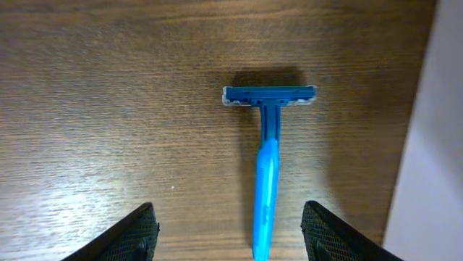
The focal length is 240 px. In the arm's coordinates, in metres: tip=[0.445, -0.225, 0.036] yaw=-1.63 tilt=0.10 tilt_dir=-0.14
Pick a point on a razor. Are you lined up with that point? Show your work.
Razor: at (267, 174)
Spot straight below the gripper: (229, 165)
Offset right in the picture: about 0.019 m
Offset up in the picture: about 0.005 m, ignoring height (the point only appears below the landing spot because of the viewpoint)
Picture right, in the arm's axes = (cos(yaw), sin(yaw)) = (cos(-1.63), sin(-1.63)) = (-0.059, -0.998)
Picture up, in the arm's axes = (-sin(yaw), cos(yaw)) = (0.998, -0.059)
Move = offset right * picture right + offset up * picture up = 0.019 * (-0.059, -0.998) + 0.005 * (0.998, -0.059) = (0.004, -0.019) m
Target = tip + move = (0.445, -0.225) + (0.004, -0.019) = (0.449, -0.244) m
Length of the move = sqrt(0.004^2 + (-0.019)^2) = 0.019 m
Lined up (within 0.02 m)? 0.019 < 0.02, so yes
